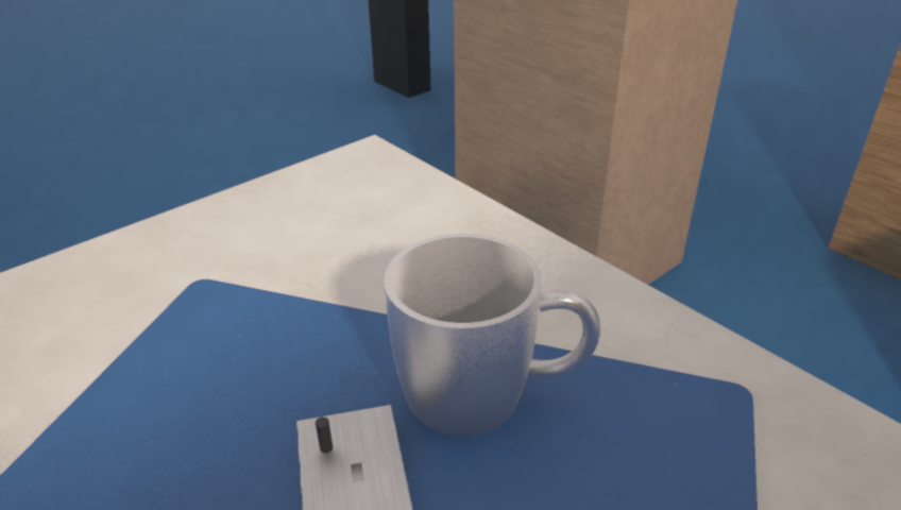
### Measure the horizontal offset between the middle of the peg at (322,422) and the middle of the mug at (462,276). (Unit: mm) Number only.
90

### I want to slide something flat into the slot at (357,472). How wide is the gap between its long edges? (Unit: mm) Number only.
6

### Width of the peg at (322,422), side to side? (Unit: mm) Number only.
7

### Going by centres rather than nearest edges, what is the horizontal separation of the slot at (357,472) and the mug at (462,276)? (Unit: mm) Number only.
88

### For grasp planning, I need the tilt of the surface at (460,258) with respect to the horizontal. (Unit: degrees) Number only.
89

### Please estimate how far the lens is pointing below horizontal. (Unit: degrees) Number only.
35

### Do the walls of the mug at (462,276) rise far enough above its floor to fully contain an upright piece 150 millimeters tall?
no

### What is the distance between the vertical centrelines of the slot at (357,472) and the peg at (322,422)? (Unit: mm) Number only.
24

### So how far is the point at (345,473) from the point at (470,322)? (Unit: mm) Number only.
124

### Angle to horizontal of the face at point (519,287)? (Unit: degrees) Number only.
89

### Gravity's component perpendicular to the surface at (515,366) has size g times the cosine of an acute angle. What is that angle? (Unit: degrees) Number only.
87

